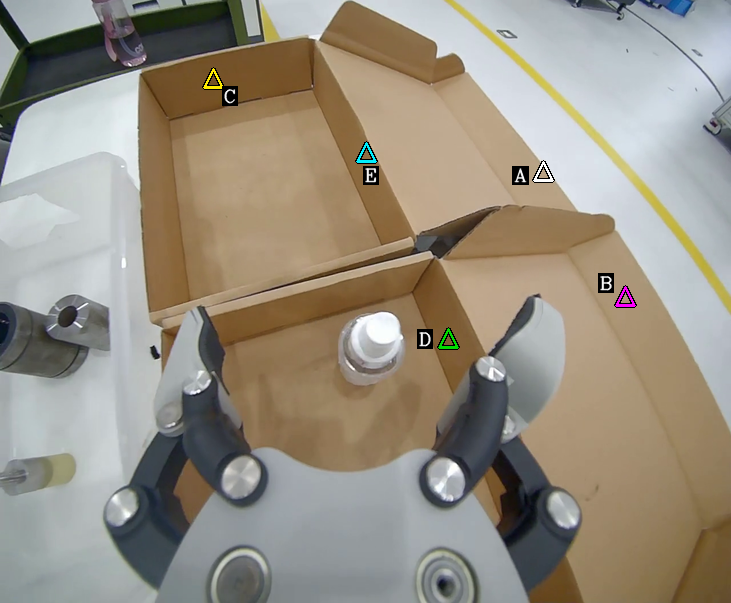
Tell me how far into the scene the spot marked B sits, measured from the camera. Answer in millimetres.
280
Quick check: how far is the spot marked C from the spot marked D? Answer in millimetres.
416
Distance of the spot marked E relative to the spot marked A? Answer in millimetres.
255
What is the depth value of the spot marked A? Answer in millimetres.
350
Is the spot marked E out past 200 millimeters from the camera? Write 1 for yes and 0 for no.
1
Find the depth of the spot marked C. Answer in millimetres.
331
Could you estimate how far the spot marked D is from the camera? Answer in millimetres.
230
